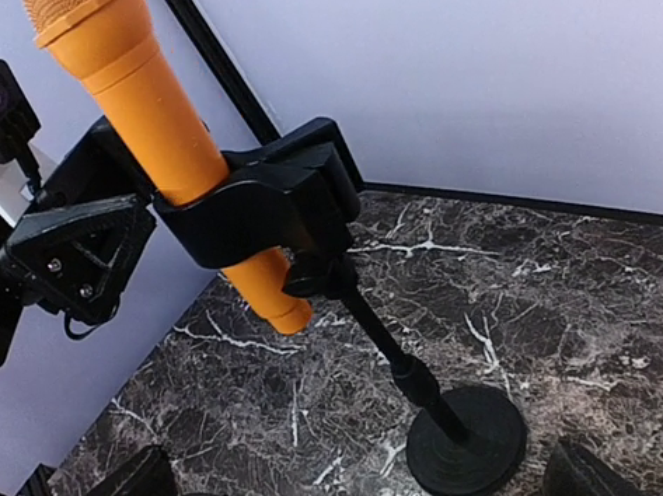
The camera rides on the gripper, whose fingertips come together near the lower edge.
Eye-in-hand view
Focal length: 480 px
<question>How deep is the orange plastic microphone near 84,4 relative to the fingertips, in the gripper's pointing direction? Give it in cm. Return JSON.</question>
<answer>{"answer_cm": 9.2}</answer>
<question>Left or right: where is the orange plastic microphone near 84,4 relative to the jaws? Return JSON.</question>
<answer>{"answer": "left"}</answer>
